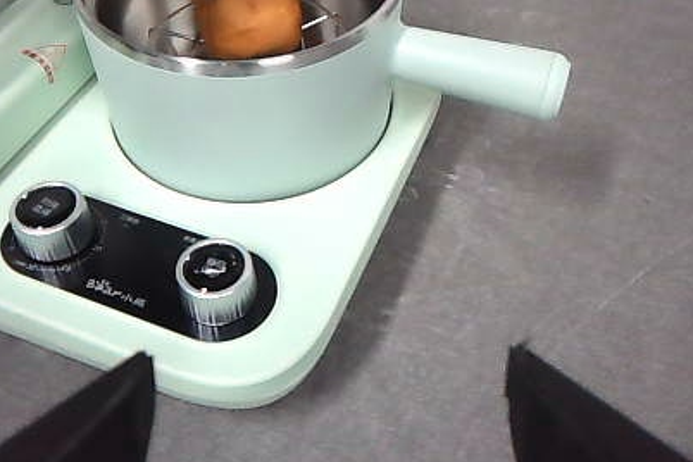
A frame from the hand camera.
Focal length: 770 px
I need to move sideways to line up with the orange-brown potato, and the move is 3.8 cm to the left.
The remaining forward travel before the fingers are even with the orange-brown potato is 26.6 cm.
In the gripper's camera frame, the direction toward the orange-brown potato is up.
